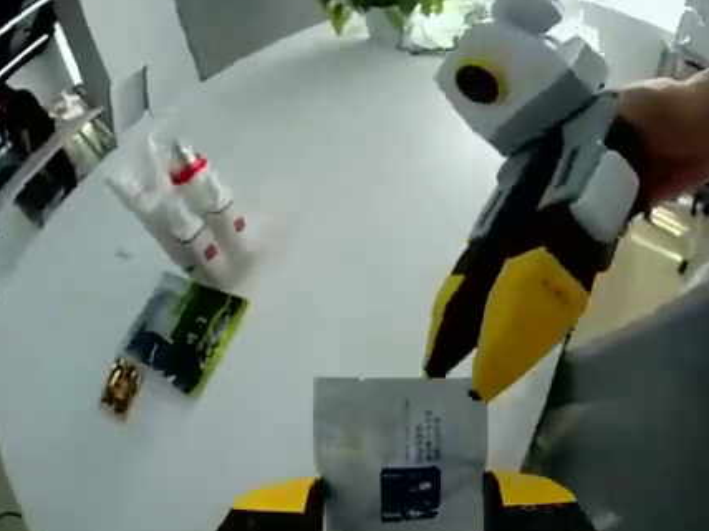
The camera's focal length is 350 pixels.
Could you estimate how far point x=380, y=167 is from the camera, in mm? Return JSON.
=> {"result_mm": 462}
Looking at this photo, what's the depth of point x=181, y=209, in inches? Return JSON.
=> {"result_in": 12.1}
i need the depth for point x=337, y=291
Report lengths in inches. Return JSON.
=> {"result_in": 13.5}
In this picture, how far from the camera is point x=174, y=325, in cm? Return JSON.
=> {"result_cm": 35.5}
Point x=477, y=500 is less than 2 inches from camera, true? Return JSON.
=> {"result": false}
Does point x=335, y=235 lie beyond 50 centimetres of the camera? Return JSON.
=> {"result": false}
